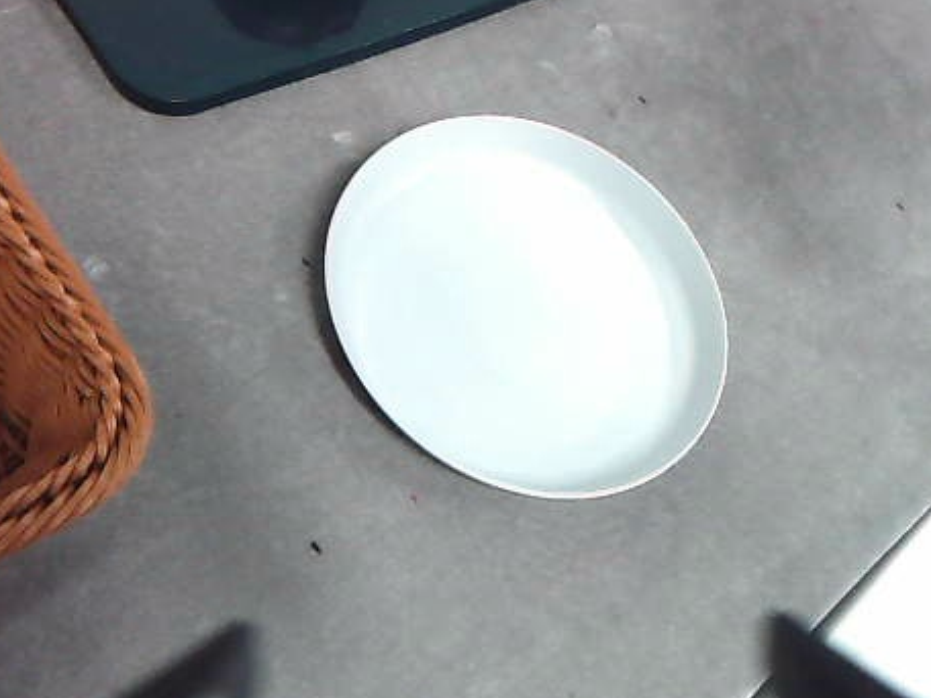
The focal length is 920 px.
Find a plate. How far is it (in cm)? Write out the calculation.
Pixel: (527, 311)
Endpoints: (375, 155), (679, 460)
Size in pixels = sqrt((679 - 375)^2 + (460 - 155)^2) = 431 px
Physical size ≈ 18.9 cm
Distance from the camera = focal length * physical size / size in pixels = 920 * 18.9 / 431 = 40.3 cm
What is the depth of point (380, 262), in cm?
39.9
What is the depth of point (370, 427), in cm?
37.3
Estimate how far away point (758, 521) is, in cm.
42.3
